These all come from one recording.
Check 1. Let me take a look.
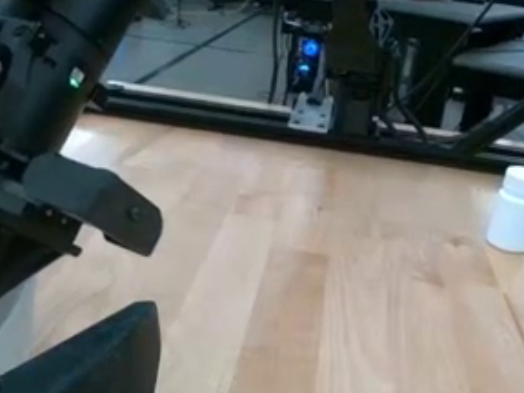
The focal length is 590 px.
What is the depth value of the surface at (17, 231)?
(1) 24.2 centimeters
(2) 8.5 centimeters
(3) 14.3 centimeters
1
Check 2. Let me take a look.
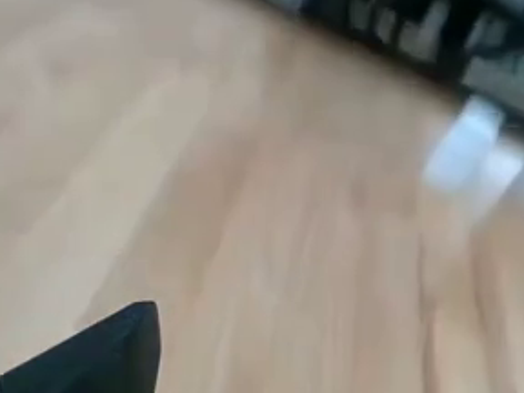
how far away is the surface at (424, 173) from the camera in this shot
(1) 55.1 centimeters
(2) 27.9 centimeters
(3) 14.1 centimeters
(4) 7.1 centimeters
1
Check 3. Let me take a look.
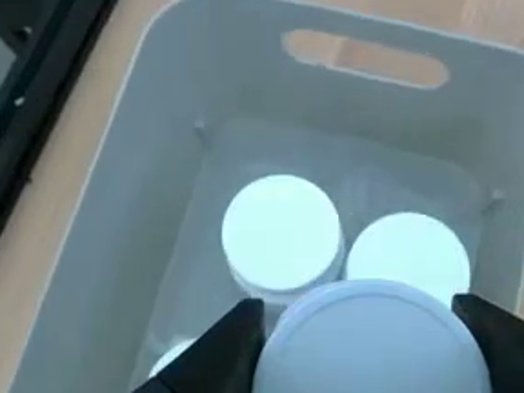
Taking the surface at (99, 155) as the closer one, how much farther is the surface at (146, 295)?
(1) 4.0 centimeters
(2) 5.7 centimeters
2
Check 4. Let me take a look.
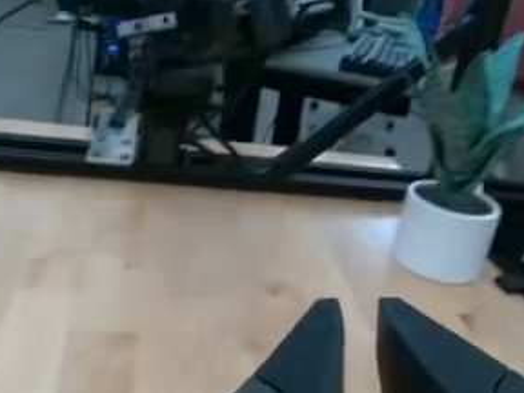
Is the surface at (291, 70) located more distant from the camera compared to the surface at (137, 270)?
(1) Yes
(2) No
1
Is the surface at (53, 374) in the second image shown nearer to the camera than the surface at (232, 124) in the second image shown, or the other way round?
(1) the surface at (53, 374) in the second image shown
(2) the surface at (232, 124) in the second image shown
1
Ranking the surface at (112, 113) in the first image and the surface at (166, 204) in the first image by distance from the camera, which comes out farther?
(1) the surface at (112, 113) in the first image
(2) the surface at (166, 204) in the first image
1
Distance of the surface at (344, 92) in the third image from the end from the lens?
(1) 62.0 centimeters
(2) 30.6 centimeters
1
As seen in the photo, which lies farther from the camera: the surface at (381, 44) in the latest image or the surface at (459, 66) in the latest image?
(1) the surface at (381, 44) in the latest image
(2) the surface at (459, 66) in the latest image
1
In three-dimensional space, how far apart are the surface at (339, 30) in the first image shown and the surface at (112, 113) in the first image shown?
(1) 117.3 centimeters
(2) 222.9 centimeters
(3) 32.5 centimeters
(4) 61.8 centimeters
3
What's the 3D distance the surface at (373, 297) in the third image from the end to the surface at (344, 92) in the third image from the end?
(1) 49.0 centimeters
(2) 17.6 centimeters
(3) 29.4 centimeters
3
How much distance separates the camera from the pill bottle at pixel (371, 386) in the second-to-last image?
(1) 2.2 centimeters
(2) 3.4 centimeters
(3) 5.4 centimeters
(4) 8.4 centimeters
4
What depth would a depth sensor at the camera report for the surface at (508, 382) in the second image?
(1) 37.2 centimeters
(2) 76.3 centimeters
1
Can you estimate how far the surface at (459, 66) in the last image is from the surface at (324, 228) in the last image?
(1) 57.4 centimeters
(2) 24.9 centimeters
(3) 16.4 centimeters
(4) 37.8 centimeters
2
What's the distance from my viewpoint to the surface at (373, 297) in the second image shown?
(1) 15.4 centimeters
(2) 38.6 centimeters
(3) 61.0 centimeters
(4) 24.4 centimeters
2
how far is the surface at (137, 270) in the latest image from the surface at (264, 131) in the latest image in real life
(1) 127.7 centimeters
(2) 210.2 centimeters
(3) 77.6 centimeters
3
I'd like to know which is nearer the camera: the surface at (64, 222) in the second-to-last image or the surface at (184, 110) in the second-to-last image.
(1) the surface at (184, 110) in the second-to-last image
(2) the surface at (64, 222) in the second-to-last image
1
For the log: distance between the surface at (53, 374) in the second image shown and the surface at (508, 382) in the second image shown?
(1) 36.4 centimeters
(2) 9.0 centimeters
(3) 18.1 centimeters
1
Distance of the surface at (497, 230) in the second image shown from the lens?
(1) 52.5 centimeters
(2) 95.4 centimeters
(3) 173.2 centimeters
1
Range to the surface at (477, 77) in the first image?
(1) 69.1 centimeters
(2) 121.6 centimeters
2
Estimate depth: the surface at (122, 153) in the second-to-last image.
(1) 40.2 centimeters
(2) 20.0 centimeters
2
